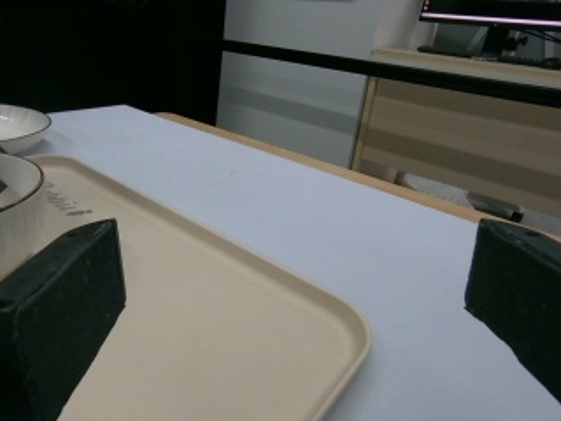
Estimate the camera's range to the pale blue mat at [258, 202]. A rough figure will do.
That's 38 cm.
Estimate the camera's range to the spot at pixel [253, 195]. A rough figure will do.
That's 39 cm.
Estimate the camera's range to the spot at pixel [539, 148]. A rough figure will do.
That's 120 cm.
